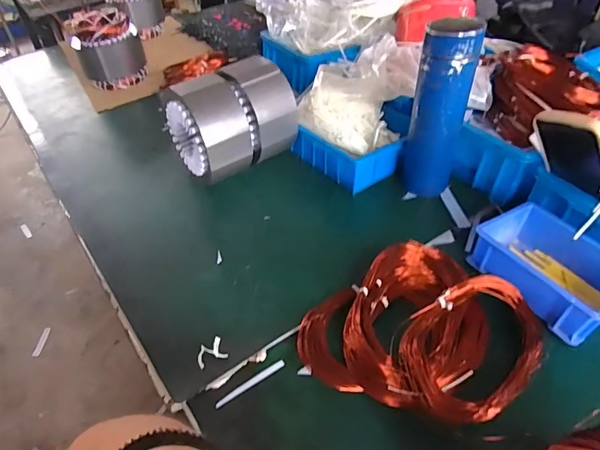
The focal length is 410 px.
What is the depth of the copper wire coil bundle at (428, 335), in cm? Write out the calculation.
Endpoints: (308, 311), (528, 384)
Real size: about 23.4 cm
Apparent size = sqrt((528 - 308)^2 + (384 - 311)^2) = 232 px
Distance = focal length * real size / apparent size = 410 * 23.4 / 232 = 41.4 cm
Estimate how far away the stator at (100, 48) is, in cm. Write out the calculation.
Endpoints: (84, 10), (128, 87)
Real size: about 20.3 cm
Apparent size = sqrt((128 - 84)^2 + (87 - 10)^2) = 89 px
Distance = focal length * real size / apparent size = 410 * 20.3 / 89 = 93.5 cm
